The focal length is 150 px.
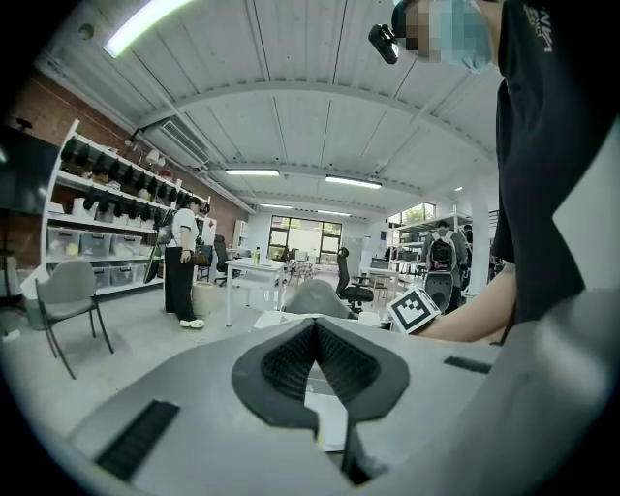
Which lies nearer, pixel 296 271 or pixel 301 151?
pixel 301 151

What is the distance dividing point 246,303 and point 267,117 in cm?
313.1

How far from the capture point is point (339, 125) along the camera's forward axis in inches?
73.21

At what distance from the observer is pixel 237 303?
7.632 ft

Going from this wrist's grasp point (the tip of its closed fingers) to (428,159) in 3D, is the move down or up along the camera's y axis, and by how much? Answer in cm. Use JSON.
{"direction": "up", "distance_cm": 170.2}

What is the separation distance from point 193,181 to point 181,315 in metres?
3.43

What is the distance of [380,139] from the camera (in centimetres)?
198.4

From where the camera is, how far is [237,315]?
1.94 meters

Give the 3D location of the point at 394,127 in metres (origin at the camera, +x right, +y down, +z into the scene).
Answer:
(1.238, -1.784, 1.640)

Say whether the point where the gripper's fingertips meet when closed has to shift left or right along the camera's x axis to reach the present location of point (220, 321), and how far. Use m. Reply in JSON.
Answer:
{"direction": "left", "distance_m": 1.236}

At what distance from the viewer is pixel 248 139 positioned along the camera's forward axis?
2.30 metres

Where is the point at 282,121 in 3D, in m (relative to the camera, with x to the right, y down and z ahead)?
(-0.461, -1.992, 1.878)

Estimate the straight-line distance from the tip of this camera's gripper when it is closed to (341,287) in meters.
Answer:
2.25

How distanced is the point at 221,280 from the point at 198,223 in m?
1.52

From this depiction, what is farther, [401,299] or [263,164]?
[263,164]

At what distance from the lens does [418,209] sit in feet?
20.39

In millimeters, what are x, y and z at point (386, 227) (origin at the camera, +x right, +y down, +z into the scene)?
(2680, -715, 4909)

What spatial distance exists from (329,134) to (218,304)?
11.135ft

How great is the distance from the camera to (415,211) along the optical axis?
20.351 ft

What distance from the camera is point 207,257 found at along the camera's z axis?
2827 millimetres

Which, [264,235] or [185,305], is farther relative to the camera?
[264,235]

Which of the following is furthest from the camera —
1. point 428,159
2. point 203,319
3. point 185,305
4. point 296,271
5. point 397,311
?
point 296,271

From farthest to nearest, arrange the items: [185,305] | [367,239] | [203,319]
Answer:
[367,239]
[203,319]
[185,305]

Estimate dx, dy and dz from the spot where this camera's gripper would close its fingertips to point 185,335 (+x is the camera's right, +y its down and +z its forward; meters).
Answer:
(-1.384, 0.918, 1.046)

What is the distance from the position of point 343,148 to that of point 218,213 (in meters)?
4.17

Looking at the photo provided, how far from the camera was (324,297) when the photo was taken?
3.794 feet

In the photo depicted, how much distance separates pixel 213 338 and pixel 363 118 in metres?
3.41
